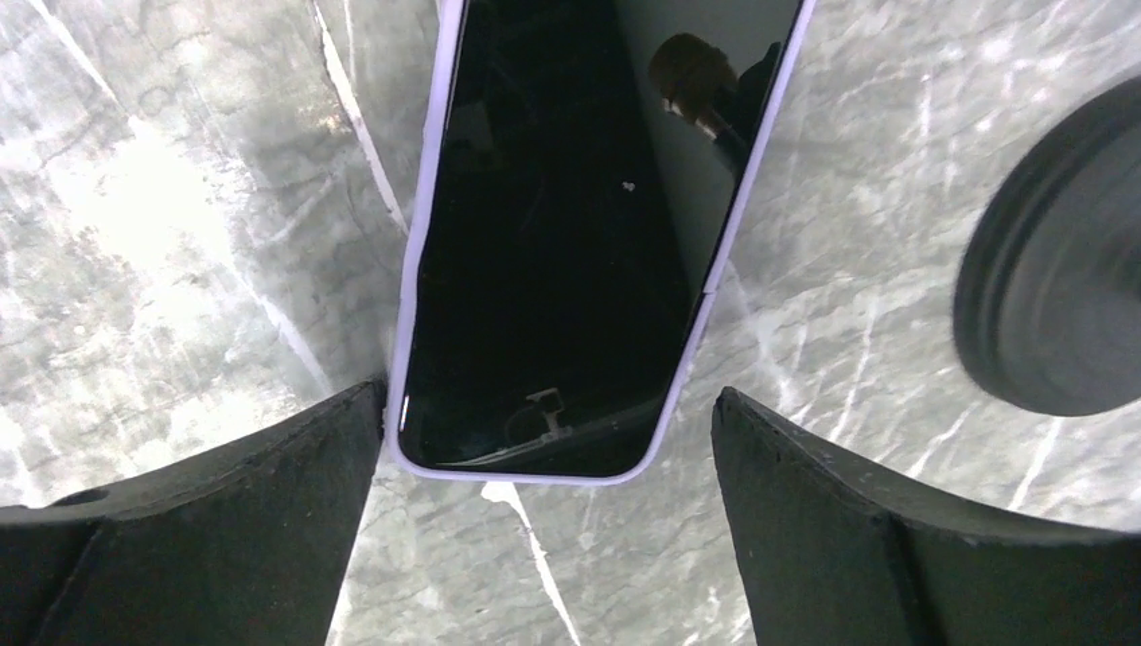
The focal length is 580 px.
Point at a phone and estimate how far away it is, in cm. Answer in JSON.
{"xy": [591, 229], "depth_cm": 14.0}
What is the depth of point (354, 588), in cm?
17.8
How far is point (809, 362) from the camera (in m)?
0.18
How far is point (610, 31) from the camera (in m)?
0.12
